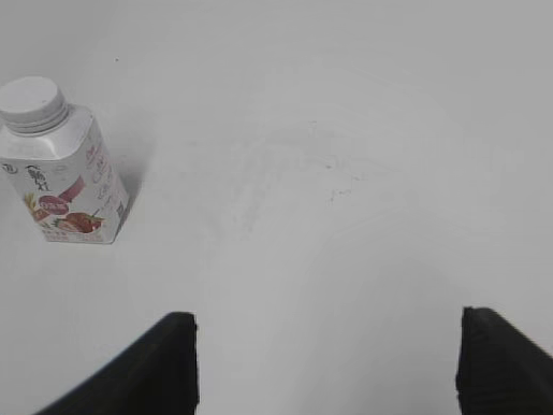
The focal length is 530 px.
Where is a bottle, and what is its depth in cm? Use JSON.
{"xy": [62, 184], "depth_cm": 36.2}
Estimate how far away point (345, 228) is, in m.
0.434
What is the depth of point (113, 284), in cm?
39.7
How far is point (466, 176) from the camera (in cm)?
47.2
